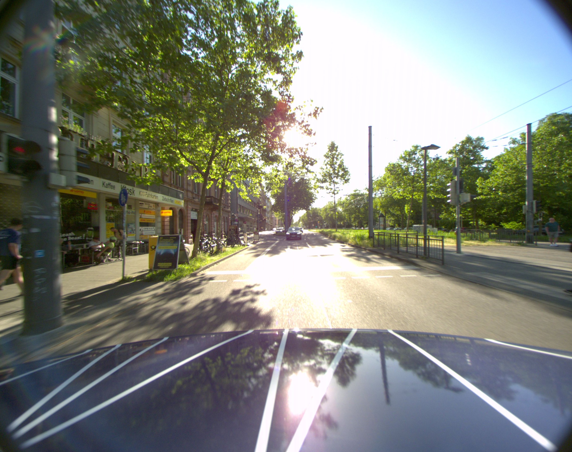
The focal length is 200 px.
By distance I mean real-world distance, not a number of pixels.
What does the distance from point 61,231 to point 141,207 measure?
4.90m

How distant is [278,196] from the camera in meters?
47.4

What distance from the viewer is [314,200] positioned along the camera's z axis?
190ft

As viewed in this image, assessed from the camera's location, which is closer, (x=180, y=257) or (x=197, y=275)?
(x=197, y=275)

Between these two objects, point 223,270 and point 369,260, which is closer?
point 223,270

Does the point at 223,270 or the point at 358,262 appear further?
the point at 358,262

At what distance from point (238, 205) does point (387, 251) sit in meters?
30.7

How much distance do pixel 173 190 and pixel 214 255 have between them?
788cm

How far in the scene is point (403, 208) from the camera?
51.6m

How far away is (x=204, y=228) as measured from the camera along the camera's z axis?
74.3 feet

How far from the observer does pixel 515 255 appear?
1007 cm

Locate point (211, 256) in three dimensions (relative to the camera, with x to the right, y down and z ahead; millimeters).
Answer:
(-4597, 1716, 12188)

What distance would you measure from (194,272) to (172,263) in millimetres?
946

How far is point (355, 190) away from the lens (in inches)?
3065

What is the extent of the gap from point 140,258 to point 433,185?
29.6m

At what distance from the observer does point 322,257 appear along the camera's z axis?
11.9 meters

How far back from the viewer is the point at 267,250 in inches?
588

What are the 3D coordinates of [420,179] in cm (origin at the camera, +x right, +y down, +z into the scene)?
(1663, -607, 2497)

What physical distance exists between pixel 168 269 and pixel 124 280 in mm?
1565

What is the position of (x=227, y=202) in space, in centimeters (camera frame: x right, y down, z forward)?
(-946, -409, 3164)

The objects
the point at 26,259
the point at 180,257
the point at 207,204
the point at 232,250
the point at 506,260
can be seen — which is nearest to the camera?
the point at 26,259

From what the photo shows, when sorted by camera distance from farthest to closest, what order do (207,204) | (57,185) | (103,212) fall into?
1. (207,204)
2. (103,212)
3. (57,185)

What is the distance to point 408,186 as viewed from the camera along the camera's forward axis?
28502mm
